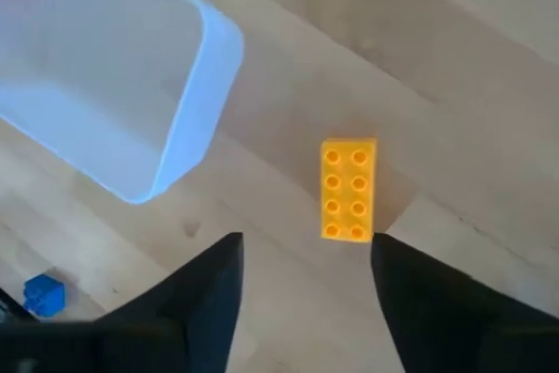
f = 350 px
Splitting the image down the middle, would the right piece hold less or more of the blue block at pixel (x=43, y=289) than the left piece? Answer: less
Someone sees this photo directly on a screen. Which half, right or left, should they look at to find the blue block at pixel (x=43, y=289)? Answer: left
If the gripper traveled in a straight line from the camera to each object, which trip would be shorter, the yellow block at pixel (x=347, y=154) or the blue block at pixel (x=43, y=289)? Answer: the yellow block
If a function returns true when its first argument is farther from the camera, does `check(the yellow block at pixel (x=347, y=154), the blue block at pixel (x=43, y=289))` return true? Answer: no
